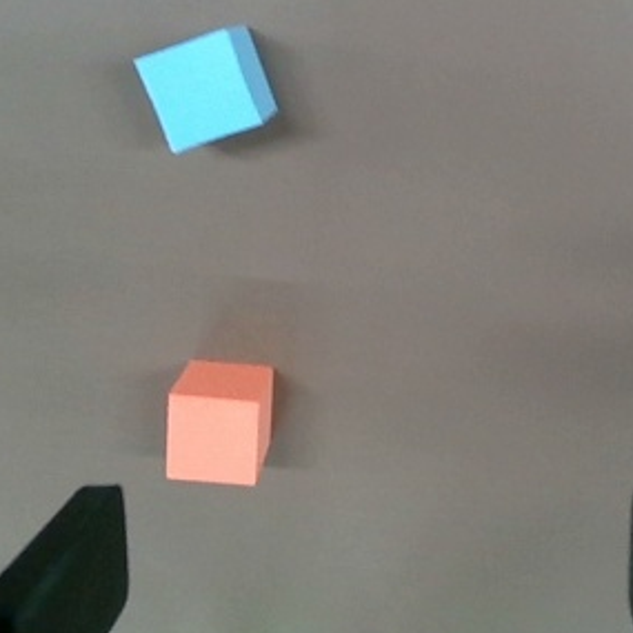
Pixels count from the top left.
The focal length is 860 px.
Any idea how wide the orange block @ (218,405) is?
A: 10.0 cm B: 6.8 cm C: 14.7 cm D: 21.6 cm
B
Could you estimate how far the blue block @ (207,85) is from the camera?
A: 82.2 cm B: 51.7 cm
B
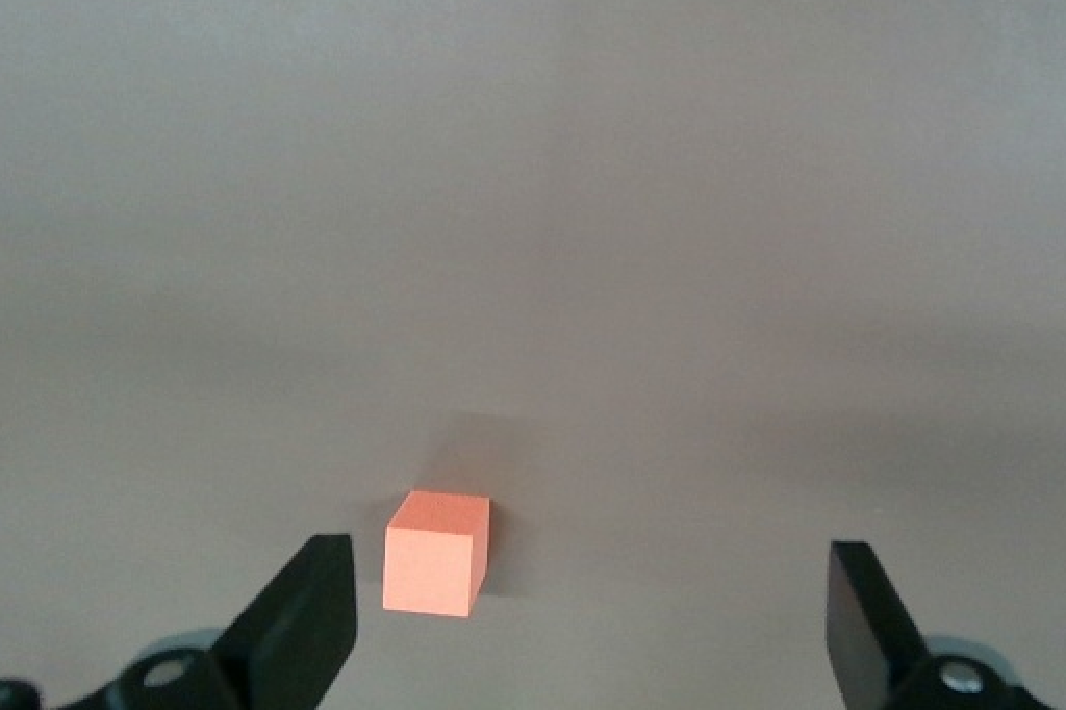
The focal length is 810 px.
Could you estimate how far the orange block @ (436,540) is from the camera?
A: 113.5 cm B: 55.3 cm
B
